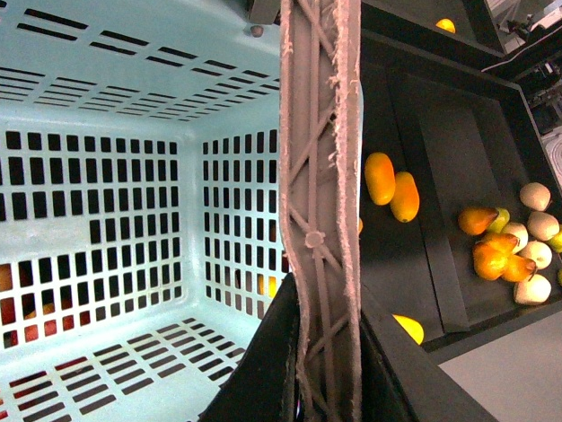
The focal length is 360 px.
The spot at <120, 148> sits 32.9 cm from the camera.
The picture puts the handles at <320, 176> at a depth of 7.6 cm.
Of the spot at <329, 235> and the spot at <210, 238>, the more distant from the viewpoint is the spot at <210, 238>.
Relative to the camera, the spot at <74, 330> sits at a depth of 31.3 cm.
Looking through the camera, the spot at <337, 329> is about 7.3 cm away.
